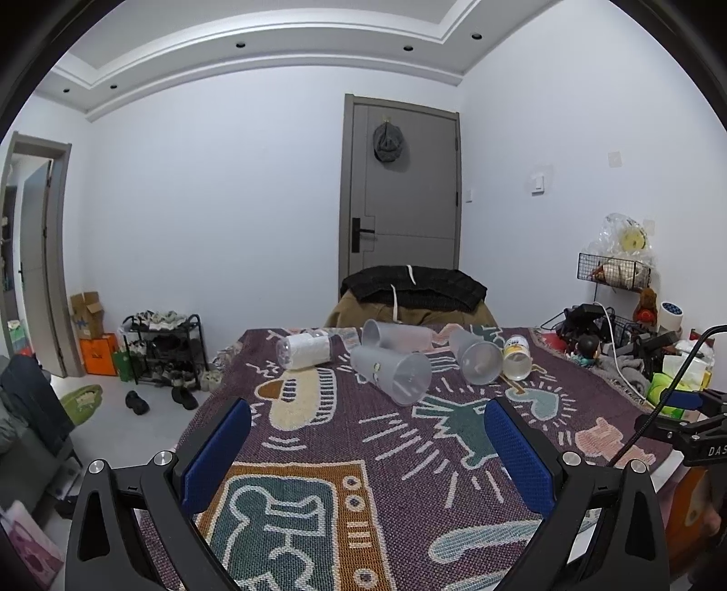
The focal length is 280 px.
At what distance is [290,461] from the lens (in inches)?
11.83

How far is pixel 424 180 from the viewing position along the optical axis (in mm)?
1821

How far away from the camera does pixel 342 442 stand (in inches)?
13.60

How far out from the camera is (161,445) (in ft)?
3.595

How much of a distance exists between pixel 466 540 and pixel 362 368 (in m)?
0.352

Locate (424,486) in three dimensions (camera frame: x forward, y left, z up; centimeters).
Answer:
(26.8, -6.5, -19.2)

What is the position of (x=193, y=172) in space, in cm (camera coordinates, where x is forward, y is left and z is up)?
(150.0, 121.0, 99.9)

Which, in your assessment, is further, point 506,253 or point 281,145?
point 281,145

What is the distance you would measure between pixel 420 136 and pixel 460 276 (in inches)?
55.74

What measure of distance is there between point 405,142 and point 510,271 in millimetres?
1166

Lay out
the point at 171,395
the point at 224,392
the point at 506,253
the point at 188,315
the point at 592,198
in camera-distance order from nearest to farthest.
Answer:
the point at 224,392
the point at 592,198
the point at 506,253
the point at 171,395
the point at 188,315

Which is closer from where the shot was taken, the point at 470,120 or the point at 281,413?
the point at 281,413

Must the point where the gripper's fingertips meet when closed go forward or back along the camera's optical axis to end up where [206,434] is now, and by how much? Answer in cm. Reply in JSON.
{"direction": "back", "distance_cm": 5.3}

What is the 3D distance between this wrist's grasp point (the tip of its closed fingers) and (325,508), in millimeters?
199

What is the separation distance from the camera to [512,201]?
51.73 inches

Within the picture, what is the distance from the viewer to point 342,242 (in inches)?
72.75

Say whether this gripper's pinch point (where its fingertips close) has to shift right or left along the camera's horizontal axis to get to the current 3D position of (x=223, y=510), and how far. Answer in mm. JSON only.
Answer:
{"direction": "left", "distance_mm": 147}

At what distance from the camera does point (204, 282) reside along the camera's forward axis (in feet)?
5.675

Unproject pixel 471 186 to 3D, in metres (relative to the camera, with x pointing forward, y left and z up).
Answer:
(1.725, -0.743, 0.912)

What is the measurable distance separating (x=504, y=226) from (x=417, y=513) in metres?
1.589

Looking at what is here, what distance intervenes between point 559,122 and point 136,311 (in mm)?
2960

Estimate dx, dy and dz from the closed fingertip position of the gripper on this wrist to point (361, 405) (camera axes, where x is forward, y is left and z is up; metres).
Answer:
(0.306, 0.007, -0.110)

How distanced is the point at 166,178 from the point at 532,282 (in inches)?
96.12

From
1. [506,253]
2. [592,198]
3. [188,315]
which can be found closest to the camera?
[592,198]

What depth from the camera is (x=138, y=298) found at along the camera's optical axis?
164.2cm

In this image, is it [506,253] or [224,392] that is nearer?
[224,392]

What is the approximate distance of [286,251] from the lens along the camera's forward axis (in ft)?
5.889
